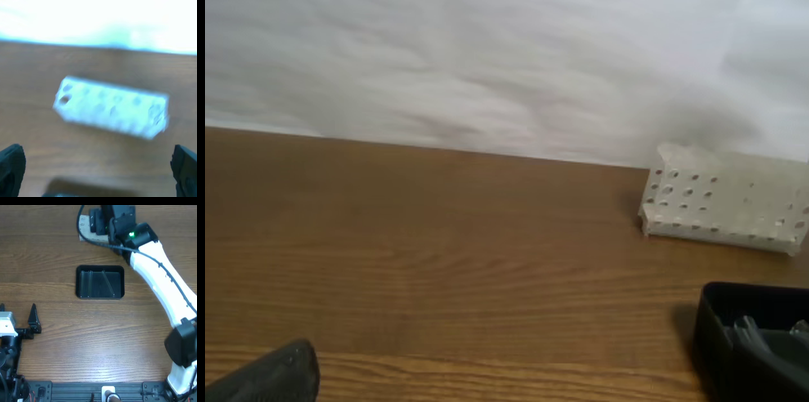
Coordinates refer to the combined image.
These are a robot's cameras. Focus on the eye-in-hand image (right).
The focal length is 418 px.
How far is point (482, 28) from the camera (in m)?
0.547
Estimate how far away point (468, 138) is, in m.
0.626
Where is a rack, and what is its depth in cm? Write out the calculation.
Location: (730, 201)
Endpoints: (734, 151), (734, 245)
Apparent span = 245 - 151 = 94 px
Real span: about 10.8 cm
Depth = focal length * real span / apparent span = 418 * 10.8 / 94 = 48.0 cm
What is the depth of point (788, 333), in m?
0.361
